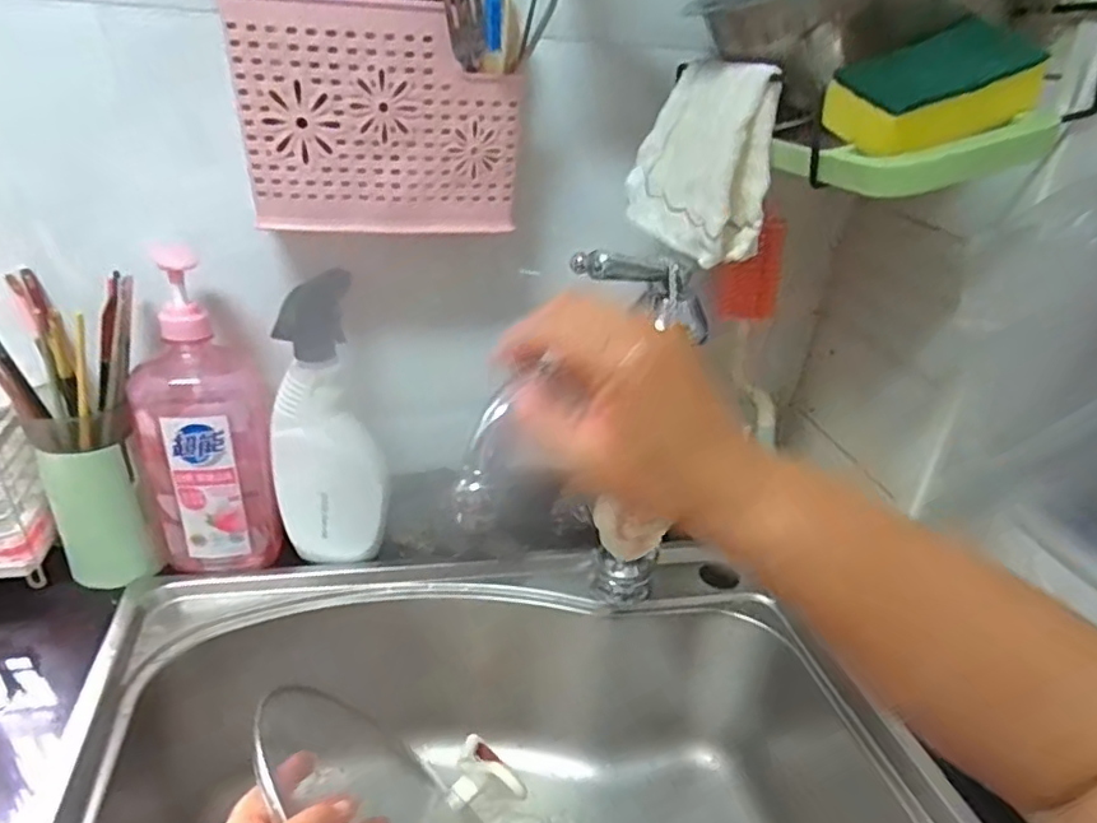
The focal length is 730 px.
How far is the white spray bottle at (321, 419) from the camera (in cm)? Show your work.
Endpoints: (303, 281), (355, 563)
True size ≈ 23.7 cm
Size in pixels = sqrt((355 - 303)^2 + (563 - 281)^2) = 287 px
Depth = focal length * true size / size in pixels = 730 * 23.7 / 287 = 60.3 cm
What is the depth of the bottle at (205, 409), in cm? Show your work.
Endpoints: (170, 247), (230, 573)
True size ≈ 27.2 cm
Size in pixels = sqrt((230 - 170)^2 + (573 - 247)^2) = 331 px
Depth = focal length * true size / size in pixels = 730 * 27.2 / 331 = 60.0 cm
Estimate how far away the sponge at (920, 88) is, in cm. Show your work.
Endpoints: (829, 134), (1043, 49)
True size ≈ 12.5 cm
Size in pixels = sqrt((1043 - 829)^2 + (134 - 49)^2) = 230 px
Depth = focal length * true size / size in pixels = 730 * 12.5 / 230 = 39.7 cm
